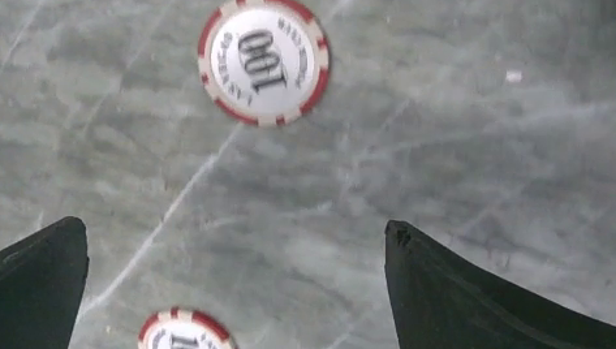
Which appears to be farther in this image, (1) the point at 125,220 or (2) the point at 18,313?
(1) the point at 125,220

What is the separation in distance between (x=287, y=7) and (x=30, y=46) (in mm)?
89

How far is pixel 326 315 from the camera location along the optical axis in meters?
0.202

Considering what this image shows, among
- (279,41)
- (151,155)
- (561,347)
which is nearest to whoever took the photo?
(561,347)

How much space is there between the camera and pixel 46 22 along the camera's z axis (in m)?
0.176

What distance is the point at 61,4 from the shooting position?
0.173 m

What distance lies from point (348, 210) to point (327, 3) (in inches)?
2.57

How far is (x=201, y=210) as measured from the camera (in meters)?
0.194

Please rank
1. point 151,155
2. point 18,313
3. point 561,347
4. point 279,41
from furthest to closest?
1. point 151,155
2. point 279,41
3. point 18,313
4. point 561,347

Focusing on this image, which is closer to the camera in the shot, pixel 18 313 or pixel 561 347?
pixel 561 347

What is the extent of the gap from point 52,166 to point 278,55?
3.71 inches

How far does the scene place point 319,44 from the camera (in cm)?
16.3

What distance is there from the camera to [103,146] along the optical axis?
0.190 meters

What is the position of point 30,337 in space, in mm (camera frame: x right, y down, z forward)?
(-55, 32, 107)

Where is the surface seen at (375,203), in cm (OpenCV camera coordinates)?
(2.1, 0.9, 18.3)

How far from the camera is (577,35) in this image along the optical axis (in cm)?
15.6

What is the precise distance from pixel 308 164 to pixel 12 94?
10.6cm

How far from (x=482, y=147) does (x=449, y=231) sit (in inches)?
1.14

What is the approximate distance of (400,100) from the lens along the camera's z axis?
0.169 metres

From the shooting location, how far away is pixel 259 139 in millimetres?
181

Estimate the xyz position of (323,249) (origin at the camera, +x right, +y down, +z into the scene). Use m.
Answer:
(0.005, 0.025, 0.192)
